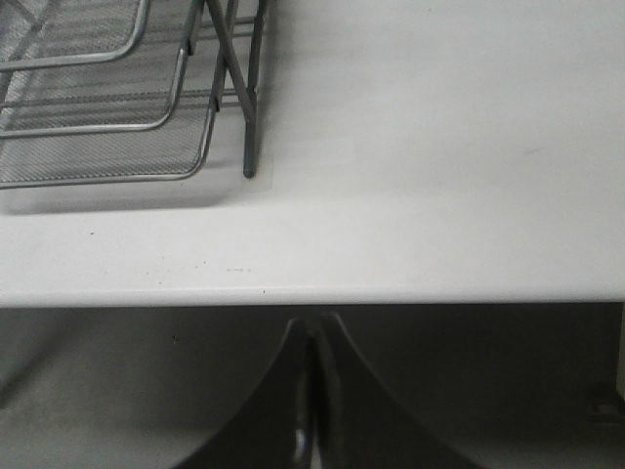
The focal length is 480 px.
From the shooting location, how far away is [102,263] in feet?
1.384

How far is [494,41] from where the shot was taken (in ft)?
1.533

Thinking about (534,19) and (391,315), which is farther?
(391,315)

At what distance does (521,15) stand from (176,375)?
1.006 metres

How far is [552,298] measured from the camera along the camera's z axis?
0.354 meters

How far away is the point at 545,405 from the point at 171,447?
785 millimetres

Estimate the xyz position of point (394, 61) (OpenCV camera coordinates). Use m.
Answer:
(0.083, -0.160, 0.476)

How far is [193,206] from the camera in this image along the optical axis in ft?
1.425

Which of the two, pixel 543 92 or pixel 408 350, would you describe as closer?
pixel 543 92

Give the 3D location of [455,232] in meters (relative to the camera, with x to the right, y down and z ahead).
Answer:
(0.116, 0.007, 0.383)

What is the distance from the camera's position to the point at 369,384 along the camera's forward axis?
0.267 feet

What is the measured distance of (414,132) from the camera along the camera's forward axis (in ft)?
1.421

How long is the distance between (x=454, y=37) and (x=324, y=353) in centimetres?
46.0

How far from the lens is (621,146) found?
395mm

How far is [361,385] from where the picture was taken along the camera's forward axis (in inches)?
3.18

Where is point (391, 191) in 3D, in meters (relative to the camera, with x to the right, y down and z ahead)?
(0.070, -0.027, 0.409)

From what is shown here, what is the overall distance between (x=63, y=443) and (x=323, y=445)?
1267 mm

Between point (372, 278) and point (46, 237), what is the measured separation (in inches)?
11.80

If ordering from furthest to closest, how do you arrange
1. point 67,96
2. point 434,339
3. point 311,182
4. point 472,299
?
point 434,339 → point 67,96 → point 311,182 → point 472,299

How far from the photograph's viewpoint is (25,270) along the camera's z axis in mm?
431

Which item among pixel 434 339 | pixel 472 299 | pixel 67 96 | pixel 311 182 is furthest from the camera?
pixel 434 339

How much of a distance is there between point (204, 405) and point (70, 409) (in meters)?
0.335

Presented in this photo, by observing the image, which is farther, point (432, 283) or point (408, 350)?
point (408, 350)
